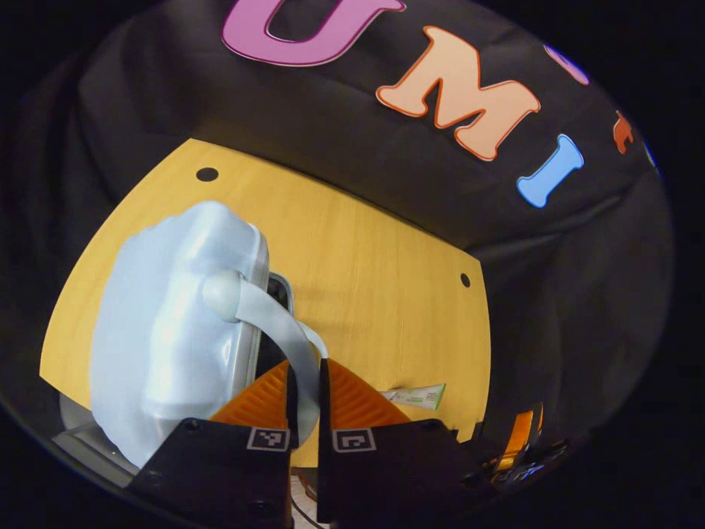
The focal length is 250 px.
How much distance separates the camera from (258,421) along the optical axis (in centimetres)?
6.9

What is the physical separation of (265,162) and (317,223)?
0.815ft

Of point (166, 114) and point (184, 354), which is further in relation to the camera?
point (166, 114)

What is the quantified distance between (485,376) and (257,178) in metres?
0.887

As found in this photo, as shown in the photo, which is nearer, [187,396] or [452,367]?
[187,396]

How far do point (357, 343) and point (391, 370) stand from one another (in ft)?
0.336

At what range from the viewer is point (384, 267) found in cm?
57.0

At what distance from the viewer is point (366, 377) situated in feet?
1.353

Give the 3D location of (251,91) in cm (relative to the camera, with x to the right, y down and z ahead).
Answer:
(-18.8, -41.3, 34.9)

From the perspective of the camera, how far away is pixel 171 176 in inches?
15.70

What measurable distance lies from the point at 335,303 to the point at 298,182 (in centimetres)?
35.5

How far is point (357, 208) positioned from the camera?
0.627 metres

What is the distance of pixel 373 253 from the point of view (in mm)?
575

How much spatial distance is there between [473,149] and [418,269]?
0.376 meters

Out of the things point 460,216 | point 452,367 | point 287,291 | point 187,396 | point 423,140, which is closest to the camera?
point 187,396

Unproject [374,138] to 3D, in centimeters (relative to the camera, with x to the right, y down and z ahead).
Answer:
(5.9, -31.0, 46.4)

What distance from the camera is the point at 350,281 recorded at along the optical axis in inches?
19.78

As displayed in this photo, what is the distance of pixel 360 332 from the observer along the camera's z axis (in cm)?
45.5

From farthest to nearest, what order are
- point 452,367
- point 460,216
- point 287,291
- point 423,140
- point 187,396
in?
1. point 460,216
2. point 452,367
3. point 423,140
4. point 287,291
5. point 187,396

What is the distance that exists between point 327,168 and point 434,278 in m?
0.433

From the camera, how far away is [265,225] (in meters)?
0.464

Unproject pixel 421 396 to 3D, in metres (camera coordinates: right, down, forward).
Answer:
(0.124, 0.245, 0.338)

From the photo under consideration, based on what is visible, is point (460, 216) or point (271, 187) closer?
point (271, 187)
